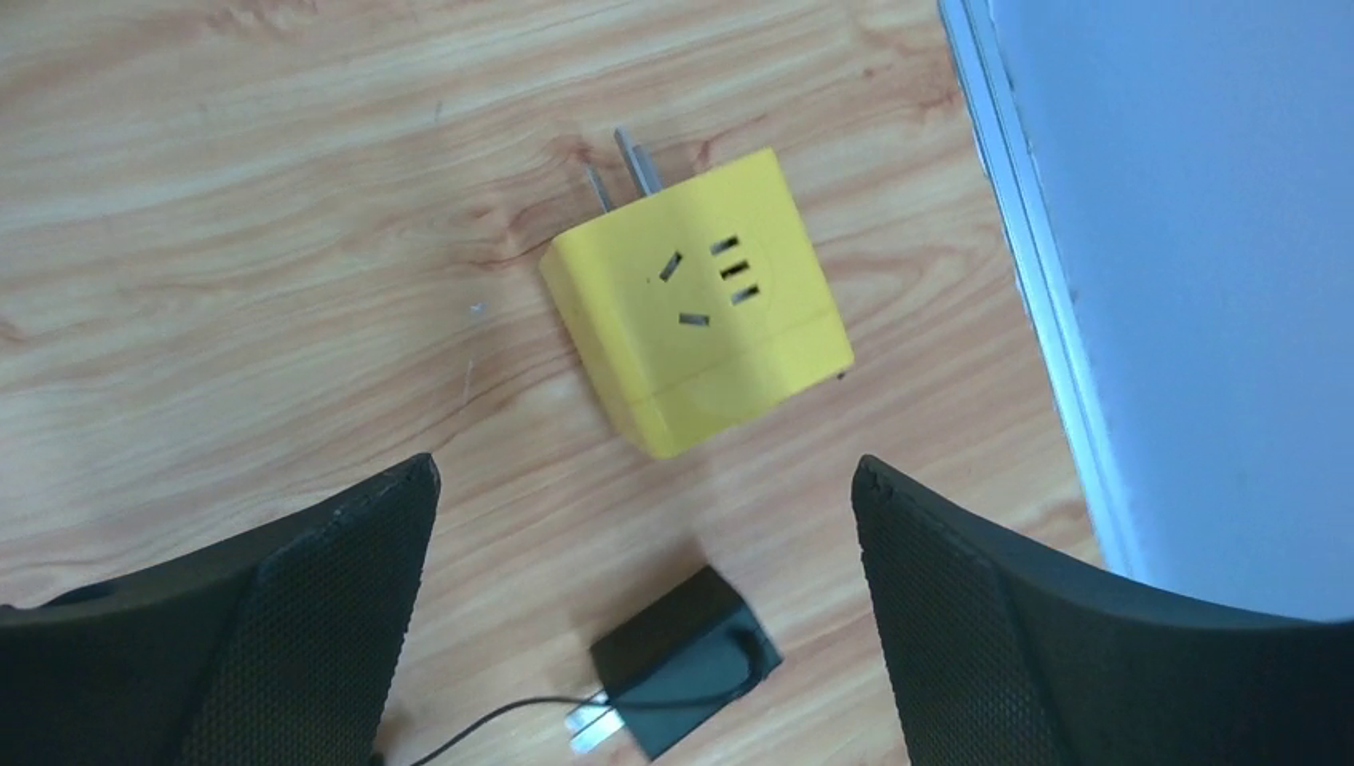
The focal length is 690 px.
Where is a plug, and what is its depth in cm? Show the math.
Pixel: (688, 655)
Endpoints: (623, 624), (696, 727)
Size in pixels = √((696 − 623)² + (727 − 624)²) = 126 px
Physical size ≈ 3.8 cm
Distance from the camera = focal length × physical size ÷ size in pixels = 690 × 3.8 ÷ 126 = 20.8 cm
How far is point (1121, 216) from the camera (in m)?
0.259
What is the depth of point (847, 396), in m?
0.242
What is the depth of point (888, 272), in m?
0.243
